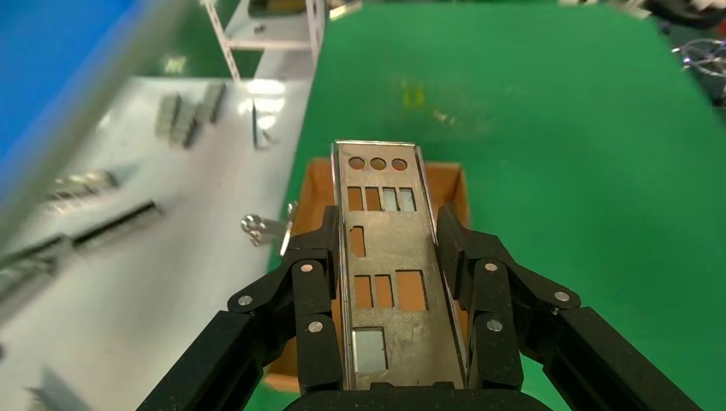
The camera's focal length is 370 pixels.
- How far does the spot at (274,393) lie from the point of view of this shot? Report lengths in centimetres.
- 36.1 cm.
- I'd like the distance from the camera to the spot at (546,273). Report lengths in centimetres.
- 42.3 cm.
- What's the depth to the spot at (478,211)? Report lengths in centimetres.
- 47.5 cm.
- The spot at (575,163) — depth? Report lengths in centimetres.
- 51.4 cm.
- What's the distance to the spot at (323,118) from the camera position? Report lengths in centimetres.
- 57.3 cm.
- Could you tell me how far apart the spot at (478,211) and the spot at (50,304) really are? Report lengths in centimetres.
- 62.1 cm.
